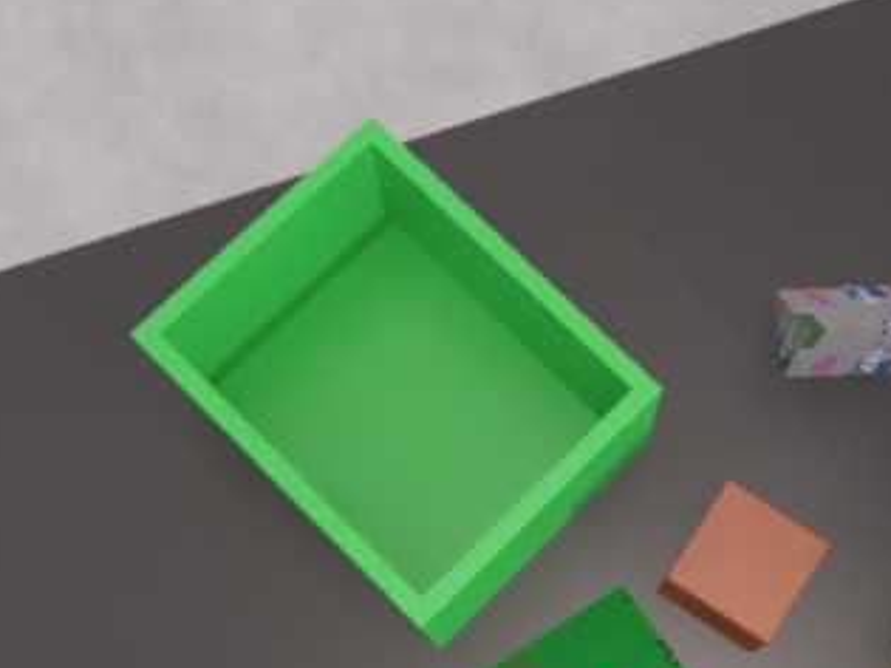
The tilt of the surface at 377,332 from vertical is 90°.
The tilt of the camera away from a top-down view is 18°.
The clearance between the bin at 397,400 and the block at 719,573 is 31 millimeters.
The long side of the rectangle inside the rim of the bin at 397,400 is 112 millimeters.
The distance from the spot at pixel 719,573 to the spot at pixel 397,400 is 127 millimeters.
